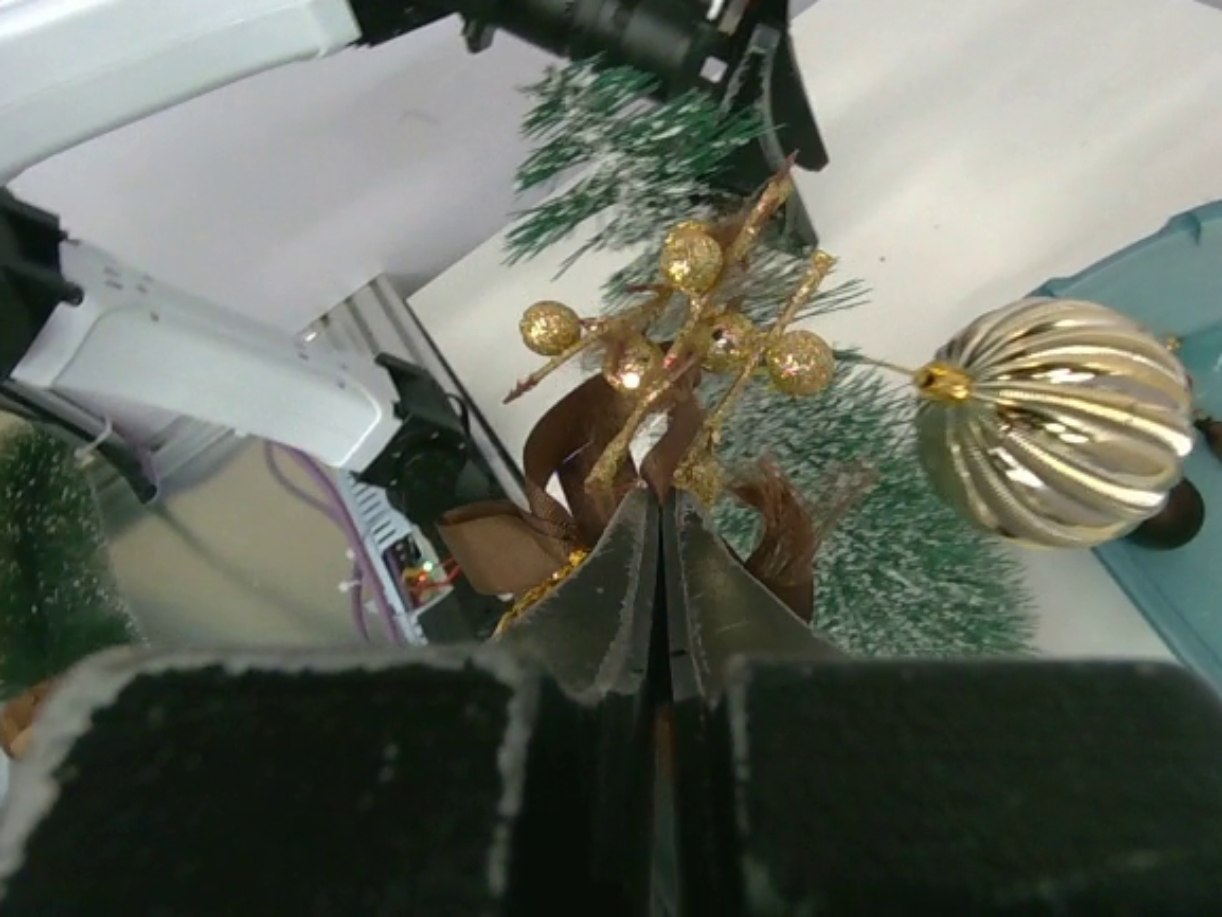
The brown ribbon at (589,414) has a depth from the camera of 6 inches.
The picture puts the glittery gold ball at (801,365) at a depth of 7 inches.
